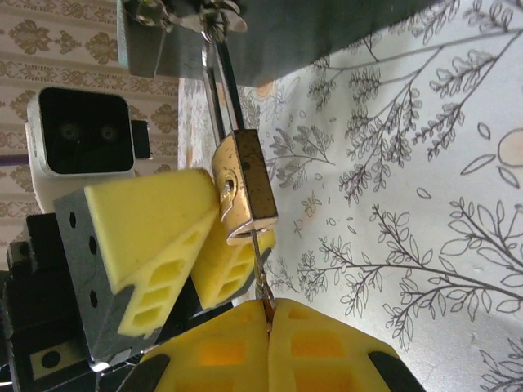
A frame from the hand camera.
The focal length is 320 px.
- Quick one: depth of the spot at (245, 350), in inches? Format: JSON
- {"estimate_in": 2.7}
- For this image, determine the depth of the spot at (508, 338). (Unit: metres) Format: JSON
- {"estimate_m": 0.073}
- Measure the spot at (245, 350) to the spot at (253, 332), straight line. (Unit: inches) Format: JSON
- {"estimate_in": 0.2}
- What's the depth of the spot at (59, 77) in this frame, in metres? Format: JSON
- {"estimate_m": 0.669}
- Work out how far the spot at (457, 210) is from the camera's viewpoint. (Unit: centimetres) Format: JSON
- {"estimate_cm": 8.5}
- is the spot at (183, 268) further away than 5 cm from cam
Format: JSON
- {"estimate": true}
